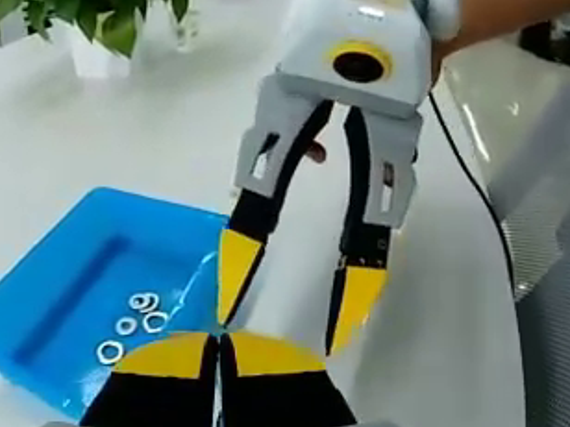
(1) Less than 50 centimetres from the camera: is that where the spot at pixel (76, 353) is?
Solution: Yes.
(2) I'd like to know the distance between the spot at pixel (532, 185) and the spot at pixel (184, 219). (Unit: cm)
Solution: About 36.2 centimetres.
(3) What depth does the camera see the spot at pixel (86, 176) at in cm?
Solution: About 38.6 centimetres.
(4) From the camera, how far is the spot at pixel (426, 400) in cm?
Solution: About 22.4 centimetres.
